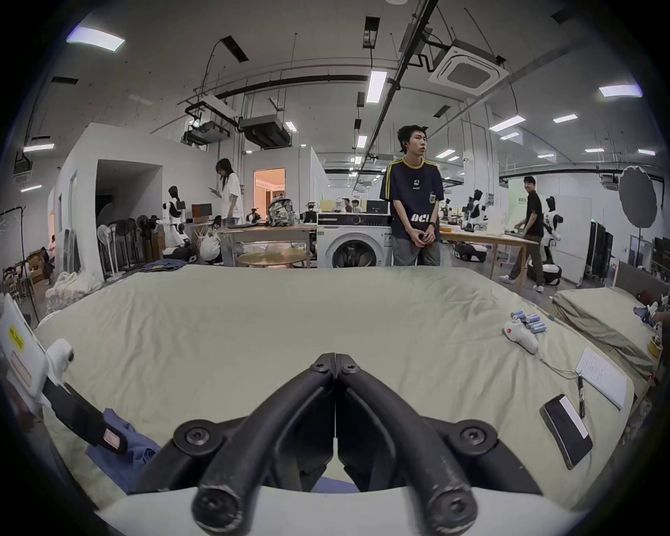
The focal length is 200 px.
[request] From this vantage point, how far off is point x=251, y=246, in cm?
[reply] The depth is 206.5 cm.
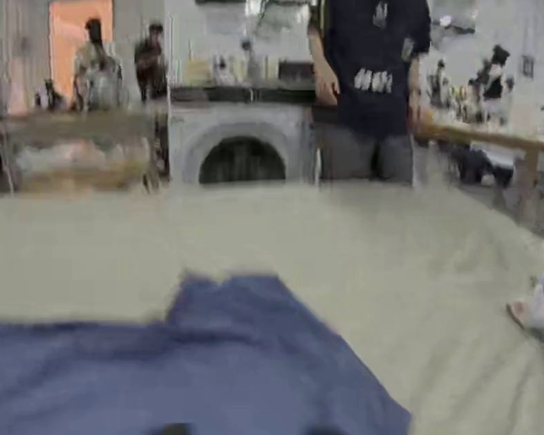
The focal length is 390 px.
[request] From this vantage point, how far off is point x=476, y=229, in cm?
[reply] The depth is 81.8 cm.
